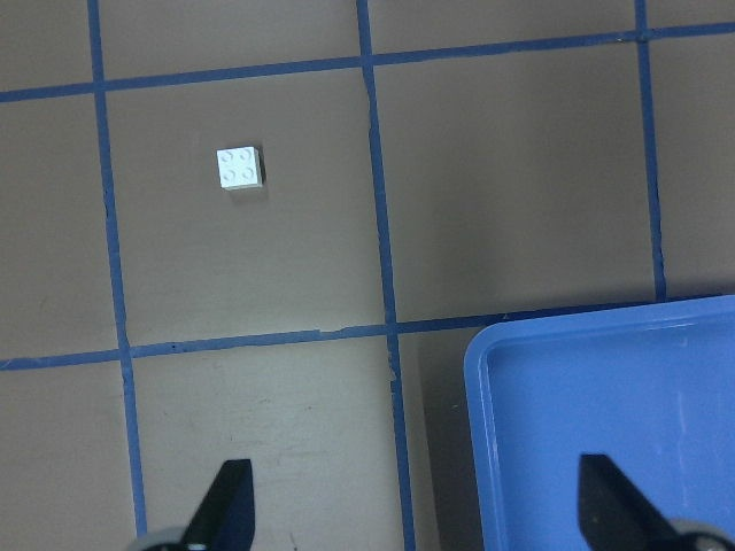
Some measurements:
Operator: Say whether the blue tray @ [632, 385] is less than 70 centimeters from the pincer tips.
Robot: Yes
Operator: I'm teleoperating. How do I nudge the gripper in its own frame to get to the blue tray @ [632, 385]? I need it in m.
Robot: right: 0.217, then down: 0.073, then forward: 0.307
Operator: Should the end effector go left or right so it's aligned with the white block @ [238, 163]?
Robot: left
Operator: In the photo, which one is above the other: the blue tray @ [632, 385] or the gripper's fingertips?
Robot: The blue tray @ [632, 385]
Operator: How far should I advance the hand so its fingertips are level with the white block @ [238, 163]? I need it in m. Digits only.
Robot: 0.309
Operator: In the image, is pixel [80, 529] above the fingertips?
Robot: No
